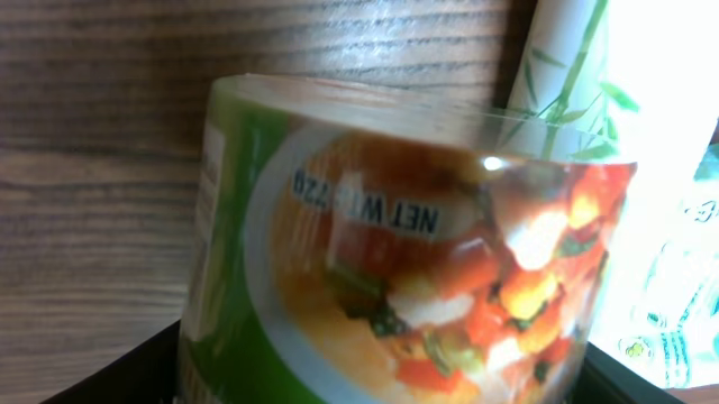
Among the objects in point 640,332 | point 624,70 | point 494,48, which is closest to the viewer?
point 624,70

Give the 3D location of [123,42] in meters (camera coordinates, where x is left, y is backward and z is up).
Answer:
(0.069, -0.104, 0.047)

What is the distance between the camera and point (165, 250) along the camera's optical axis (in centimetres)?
13.1

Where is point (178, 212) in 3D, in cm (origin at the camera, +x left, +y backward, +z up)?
(6.4, -12.6, -0.3)

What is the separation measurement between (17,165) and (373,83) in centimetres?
11.4

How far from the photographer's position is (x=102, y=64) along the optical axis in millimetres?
106

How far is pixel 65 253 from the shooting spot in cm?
12.4

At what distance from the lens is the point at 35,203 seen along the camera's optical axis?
0.117 metres

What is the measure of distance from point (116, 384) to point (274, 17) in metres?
0.100

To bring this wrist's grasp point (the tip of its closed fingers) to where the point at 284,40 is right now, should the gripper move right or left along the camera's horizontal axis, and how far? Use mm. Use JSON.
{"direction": "left", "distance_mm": 23}

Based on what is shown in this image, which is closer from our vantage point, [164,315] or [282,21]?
[282,21]

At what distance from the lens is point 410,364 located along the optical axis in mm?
52

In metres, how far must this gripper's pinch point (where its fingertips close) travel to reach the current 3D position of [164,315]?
0.089

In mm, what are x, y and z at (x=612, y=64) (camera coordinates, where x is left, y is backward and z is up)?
(-72, -104, 40)

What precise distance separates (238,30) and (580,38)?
100 millimetres

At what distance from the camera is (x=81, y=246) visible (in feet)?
0.409

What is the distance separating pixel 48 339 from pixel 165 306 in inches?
1.72

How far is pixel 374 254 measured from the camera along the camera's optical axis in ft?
0.165

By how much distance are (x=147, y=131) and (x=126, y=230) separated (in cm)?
3.7

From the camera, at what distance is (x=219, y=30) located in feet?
0.354

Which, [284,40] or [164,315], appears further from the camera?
[164,315]

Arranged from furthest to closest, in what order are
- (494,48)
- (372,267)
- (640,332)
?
(640,332), (494,48), (372,267)

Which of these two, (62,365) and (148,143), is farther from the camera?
(62,365)

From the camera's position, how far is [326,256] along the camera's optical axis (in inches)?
2.04

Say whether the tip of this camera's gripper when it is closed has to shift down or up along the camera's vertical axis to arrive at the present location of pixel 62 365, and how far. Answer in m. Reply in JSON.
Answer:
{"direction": "down", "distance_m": 0.030}

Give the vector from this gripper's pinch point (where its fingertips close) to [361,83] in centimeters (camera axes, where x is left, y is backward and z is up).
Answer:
(-0.1, -2.5, 7.3)

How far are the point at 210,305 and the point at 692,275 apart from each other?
17.7 cm
